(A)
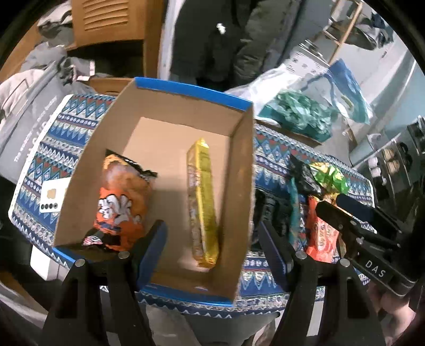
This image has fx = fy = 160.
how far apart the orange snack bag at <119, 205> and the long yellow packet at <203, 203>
0.122m.
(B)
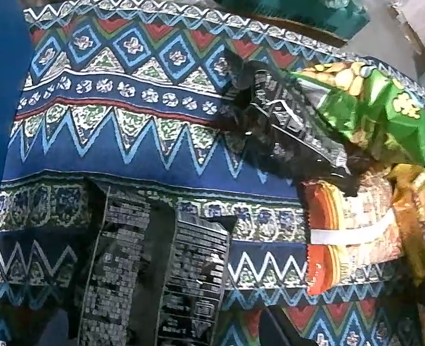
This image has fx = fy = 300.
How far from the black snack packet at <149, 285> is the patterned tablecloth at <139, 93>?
0.123m.
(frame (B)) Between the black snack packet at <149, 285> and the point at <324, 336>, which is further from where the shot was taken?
The point at <324, 336>.
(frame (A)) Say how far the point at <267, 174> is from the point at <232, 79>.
0.355m.
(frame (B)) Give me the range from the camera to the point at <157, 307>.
0.124m.
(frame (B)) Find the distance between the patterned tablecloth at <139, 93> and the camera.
0.189m.
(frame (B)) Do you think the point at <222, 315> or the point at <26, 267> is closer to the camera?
The point at <26, 267>.
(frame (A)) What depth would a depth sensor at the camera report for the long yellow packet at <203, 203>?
0.245m.
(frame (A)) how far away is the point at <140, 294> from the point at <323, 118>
0.668m.
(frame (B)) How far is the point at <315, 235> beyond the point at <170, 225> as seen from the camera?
0.052m.
